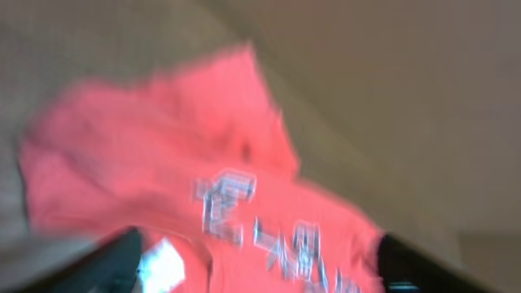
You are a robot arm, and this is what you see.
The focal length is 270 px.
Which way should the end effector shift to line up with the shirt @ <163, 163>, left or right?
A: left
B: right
A
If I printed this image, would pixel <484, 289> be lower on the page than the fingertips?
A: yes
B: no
A
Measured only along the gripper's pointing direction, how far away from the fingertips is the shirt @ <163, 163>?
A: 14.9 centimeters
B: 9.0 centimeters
A
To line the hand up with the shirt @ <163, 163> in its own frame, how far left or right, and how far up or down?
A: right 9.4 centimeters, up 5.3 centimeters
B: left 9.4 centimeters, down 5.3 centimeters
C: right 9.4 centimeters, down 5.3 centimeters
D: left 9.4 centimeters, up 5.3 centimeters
B
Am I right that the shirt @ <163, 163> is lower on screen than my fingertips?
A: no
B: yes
A
